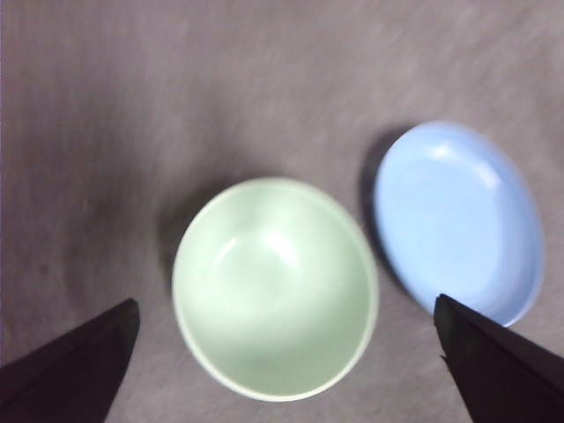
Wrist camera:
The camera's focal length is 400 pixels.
Along the approach direction, how far is the plate at x=459, y=221 past the fingertips in meters? Just the number.

0.266

depth from camera for the bowl at x=274, y=289
Report lengths in meters. Just the number.

0.304

Which way must you shift to be aligned with the bowl at x=274, y=289: left or right?

left

Tell me the sideways offset of the plate at x=459, y=221 relative to the end effector. Report lengths in meters.

right by 0.169

